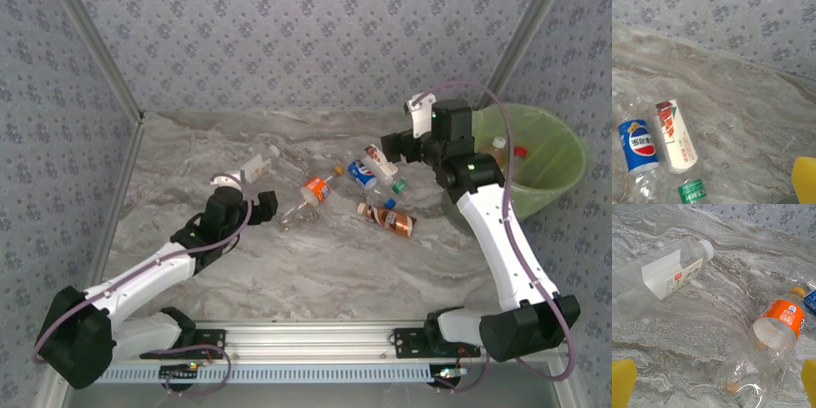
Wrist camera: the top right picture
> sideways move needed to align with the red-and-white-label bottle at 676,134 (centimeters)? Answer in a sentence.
For the fingers to line up with the red-and-white-label bottle at 676,134, the hand should shift 1.3 cm to the left.
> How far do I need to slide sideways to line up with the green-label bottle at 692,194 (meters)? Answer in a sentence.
With respect to the gripper tips, the lateral displacement of the green-label bottle at 692,194 is 0.013 m to the right.
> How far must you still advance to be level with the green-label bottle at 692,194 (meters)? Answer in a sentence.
The approach-axis offset between the TCP and the green-label bottle at 692,194 is 0.162 m.
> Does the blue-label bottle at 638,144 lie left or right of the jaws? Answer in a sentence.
The side of the gripper that the blue-label bottle at 638,144 is on is the left.
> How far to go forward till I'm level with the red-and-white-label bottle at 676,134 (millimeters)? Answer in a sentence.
In the pointing direction, the distance still to close between the jaws and the red-and-white-label bottle at 676,134 is 224 mm.
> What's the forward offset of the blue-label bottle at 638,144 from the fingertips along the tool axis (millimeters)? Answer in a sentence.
In the gripper's forward direction, the gap from the tips to the blue-label bottle at 638,144 measures 206 mm.
